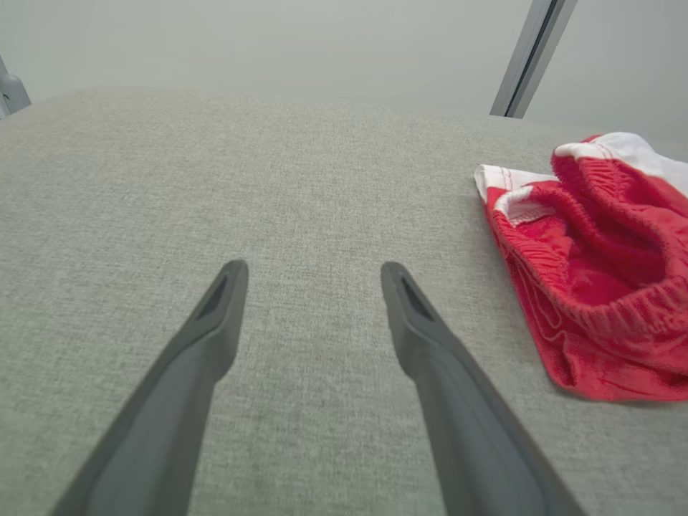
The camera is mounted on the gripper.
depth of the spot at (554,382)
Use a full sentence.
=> In camera coordinates, the spot at (554,382) has a depth of 15 cm.
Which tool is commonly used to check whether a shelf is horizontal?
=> A spirit level
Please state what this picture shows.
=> The picture shows two grey gripper fingers over a grey, woven-looking surface, with a crumpled red and white cloth item on the right.
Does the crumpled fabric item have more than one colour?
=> Yes, it does.
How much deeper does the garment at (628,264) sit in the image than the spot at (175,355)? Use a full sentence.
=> Behind the spot at (175,355), at a greater camera distance, sits the garment at (628,264), by 8 cm.
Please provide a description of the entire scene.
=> A grey surface with a woven texture fills most of the view, and a rumpled red fabric item with white parts lies at the right side. Two grey gripper fingers extend from the bottom of the frame, with nothing held between them. A pale, plain background with a slanted metallic-looking strip is visible at the top.
